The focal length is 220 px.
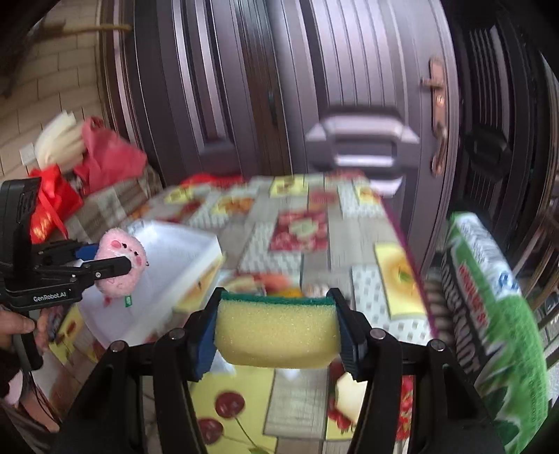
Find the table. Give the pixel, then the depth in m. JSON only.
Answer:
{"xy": [314, 251], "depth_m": 0.407}

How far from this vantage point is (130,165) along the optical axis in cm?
69.2

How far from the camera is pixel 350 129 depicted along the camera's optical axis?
78.6 cm

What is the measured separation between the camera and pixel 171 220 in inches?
23.95

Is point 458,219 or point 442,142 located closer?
point 458,219

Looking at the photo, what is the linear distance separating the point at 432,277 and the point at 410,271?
44.02 inches

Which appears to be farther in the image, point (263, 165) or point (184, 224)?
point (263, 165)

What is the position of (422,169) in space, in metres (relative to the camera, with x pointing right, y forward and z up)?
(0.667, 0.785, 0.305)

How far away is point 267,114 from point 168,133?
0.560 m

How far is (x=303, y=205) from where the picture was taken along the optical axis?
1.836ft

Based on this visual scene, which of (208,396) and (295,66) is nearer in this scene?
(208,396)

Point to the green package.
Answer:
[496, 307]

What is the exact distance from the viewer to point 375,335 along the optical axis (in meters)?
0.071

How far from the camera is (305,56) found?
64.3cm

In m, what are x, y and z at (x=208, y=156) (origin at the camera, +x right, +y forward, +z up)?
(-0.351, 1.005, 0.407)

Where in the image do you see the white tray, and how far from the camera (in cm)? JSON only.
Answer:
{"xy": [182, 251], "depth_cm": 46.0}

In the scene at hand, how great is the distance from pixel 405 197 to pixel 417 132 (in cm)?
32.7

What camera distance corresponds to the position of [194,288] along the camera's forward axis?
367 mm

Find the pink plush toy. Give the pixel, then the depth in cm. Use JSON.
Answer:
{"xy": [118, 284], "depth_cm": 16.9}

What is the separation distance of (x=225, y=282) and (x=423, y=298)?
349mm

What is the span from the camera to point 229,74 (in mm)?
729

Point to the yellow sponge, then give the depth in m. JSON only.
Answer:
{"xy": [278, 335], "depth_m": 0.092}
